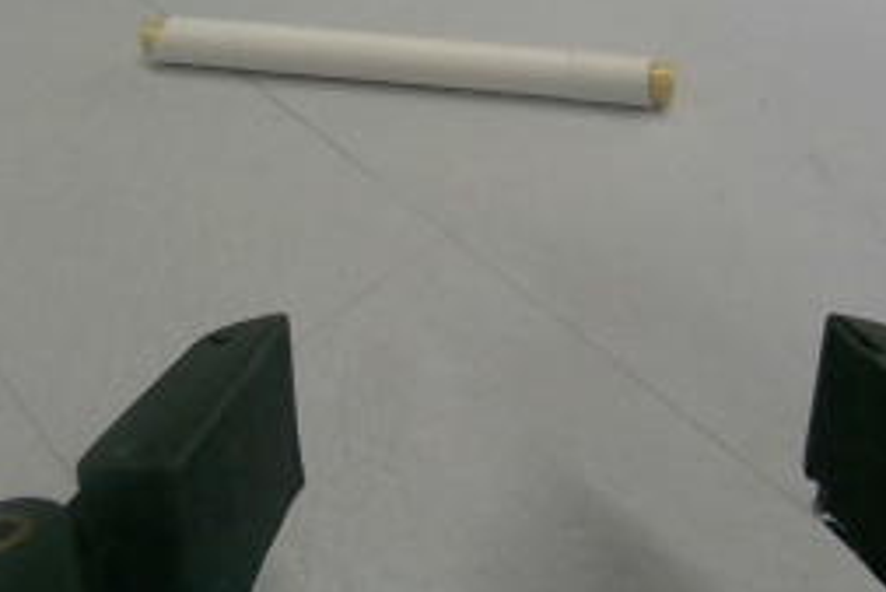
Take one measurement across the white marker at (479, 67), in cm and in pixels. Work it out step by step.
Actual size ≈ 14.5 cm
Endpoints: (140, 36), (674, 85)
Size in the image = sqrt((674 - 140)^2 + (85 - 36)^2) = 536 px
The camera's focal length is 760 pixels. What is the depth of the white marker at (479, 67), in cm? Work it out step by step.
Distance from the camera = focal length * actual size / size in the image = 760 * 14.5 / 536 = 20.6 cm
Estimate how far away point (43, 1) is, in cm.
23.5
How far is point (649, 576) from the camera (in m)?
0.132
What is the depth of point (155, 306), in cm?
16.5
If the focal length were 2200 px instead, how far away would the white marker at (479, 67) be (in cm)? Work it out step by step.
Distance from the camera = focal length * actual size / size in the image = 2200 * 14.5 / 536 = 59.5 cm
